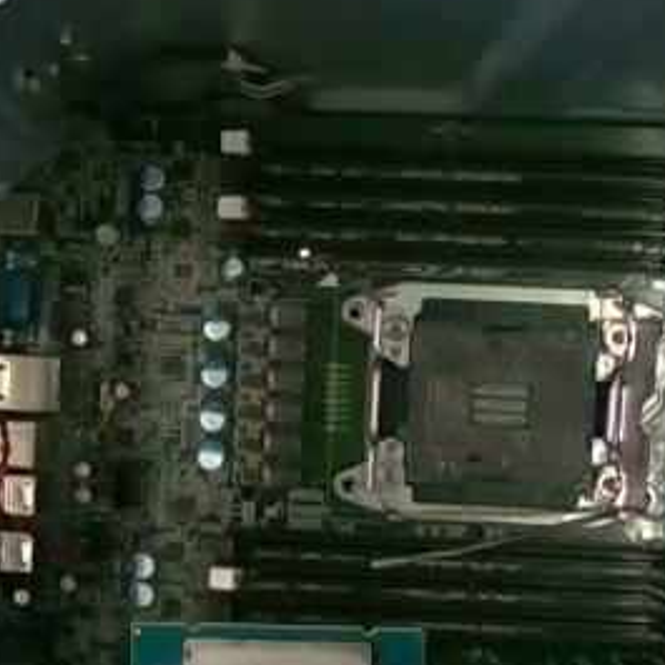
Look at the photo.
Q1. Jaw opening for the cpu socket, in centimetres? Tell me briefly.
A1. The real-world width of the cpu socket is close to 8.4 cm.

